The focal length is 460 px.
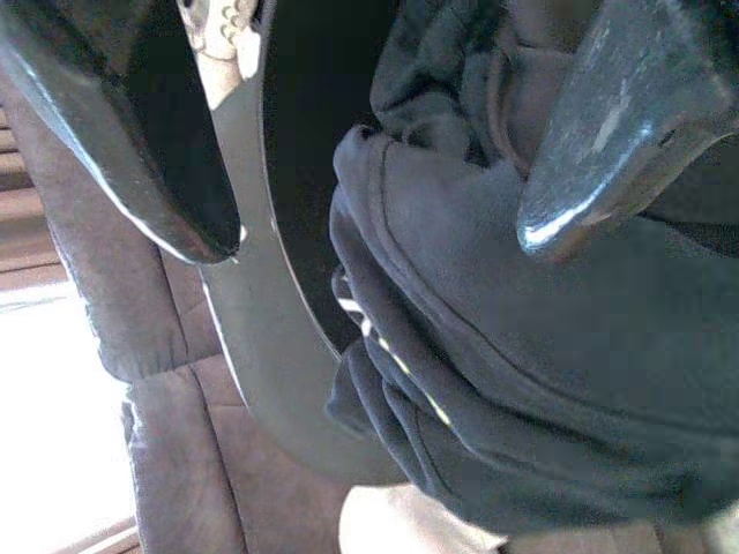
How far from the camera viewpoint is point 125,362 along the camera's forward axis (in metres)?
0.999

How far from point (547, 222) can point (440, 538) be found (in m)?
0.618

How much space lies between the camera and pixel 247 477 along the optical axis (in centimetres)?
95.7

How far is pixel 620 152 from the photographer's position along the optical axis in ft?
0.217

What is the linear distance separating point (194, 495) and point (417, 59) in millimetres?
976

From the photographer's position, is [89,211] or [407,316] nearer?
[407,316]

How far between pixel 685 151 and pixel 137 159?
7.5 centimetres

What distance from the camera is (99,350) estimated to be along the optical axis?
1.016m

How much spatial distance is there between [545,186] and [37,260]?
140.3 cm

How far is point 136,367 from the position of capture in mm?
998

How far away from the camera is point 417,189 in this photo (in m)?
0.161

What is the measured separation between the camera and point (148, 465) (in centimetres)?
96.4

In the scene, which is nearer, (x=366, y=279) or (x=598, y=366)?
(x=598, y=366)

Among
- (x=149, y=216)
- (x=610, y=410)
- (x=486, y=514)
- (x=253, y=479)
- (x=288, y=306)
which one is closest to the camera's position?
(x=149, y=216)

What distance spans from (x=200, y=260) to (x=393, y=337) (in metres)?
0.099

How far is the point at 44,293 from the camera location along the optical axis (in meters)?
1.162

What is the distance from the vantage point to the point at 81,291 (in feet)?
3.328

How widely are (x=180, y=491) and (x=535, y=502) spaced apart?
982mm

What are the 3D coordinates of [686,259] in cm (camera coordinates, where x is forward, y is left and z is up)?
(11.7, -8.3, 0.6)

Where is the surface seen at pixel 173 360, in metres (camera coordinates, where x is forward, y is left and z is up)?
(1.002, 0.425, -0.173)

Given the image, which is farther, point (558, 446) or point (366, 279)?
point (366, 279)

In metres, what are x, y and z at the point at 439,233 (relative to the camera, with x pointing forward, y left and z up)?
(0.149, -0.023, 0.016)

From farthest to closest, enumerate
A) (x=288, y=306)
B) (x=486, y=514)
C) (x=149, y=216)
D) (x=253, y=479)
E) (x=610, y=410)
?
1. (x=253, y=479)
2. (x=288, y=306)
3. (x=486, y=514)
4. (x=610, y=410)
5. (x=149, y=216)
